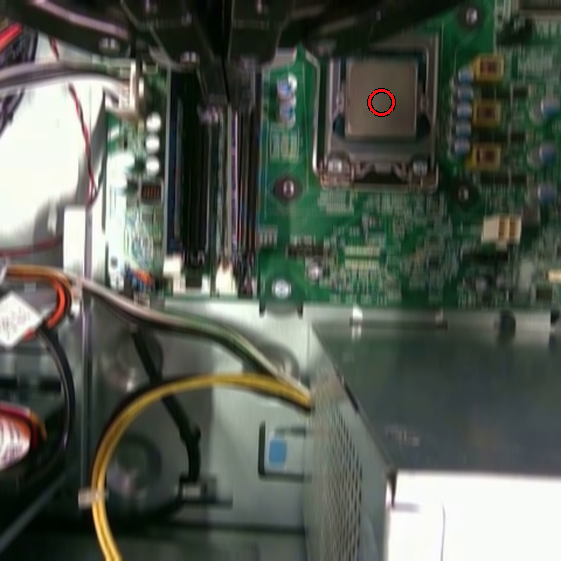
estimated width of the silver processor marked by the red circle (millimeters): 31
